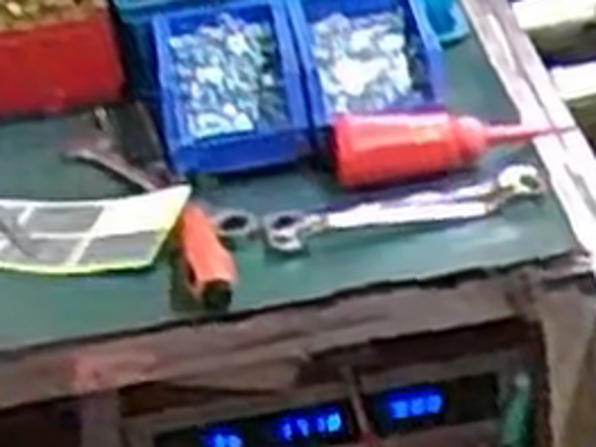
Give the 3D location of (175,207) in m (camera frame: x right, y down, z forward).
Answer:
(-0.080, -0.010, 1.155)

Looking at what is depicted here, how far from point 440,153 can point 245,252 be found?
5.99 inches

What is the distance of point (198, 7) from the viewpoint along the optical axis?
4.132 ft

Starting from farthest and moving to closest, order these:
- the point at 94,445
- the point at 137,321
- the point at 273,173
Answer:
the point at 94,445 > the point at 273,173 > the point at 137,321

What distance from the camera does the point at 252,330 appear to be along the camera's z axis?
107.3 centimetres

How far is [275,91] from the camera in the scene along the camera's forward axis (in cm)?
123.1

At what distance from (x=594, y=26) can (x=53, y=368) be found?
2.141 ft

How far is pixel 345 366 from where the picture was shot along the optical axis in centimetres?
132.2

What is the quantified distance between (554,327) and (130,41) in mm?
392

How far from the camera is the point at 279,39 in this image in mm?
1248

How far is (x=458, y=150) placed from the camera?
116.4 cm

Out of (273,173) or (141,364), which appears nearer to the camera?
(141,364)

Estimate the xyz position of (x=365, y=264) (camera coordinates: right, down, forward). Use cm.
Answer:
(4.2, 2.5, 109.0)

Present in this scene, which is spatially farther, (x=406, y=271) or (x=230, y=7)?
(x=230, y=7)

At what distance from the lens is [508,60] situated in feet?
4.536

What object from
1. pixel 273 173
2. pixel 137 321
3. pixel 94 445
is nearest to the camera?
pixel 137 321

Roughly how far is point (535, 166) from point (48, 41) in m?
0.392

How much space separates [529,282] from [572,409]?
0.100 meters

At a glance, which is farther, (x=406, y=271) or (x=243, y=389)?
(x=243, y=389)

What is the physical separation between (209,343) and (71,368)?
8.6cm

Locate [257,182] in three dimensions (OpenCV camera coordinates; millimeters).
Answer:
(-28, -28, 1208)

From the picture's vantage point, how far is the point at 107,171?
1225mm

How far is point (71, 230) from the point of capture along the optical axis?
117.4 cm
